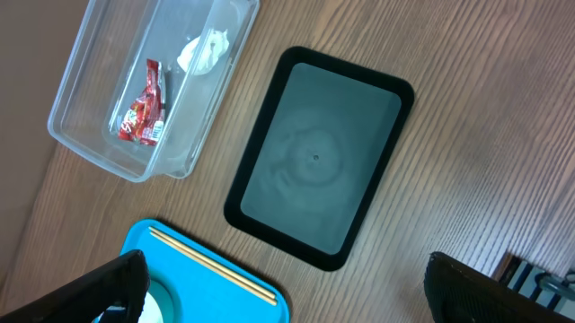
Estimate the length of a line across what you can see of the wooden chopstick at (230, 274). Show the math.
Real size ~ 23.7 cm
Edges: (151, 231), (276, 300)
Apparent size = sqrt((276 - 151)**2 + (300 - 231)**2) = 143 px
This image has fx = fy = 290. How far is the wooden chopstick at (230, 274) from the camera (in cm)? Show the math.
Distance from the camera = focal length * real size / apparent size = 290 * 23.7 / 143 = 48.1 cm
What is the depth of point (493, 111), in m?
0.38
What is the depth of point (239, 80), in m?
0.46
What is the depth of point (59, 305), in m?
0.06
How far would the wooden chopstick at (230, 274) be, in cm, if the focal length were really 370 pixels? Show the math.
Distance from the camera = focal length * real size / apparent size = 370 * 23.7 / 143 = 61.3 cm
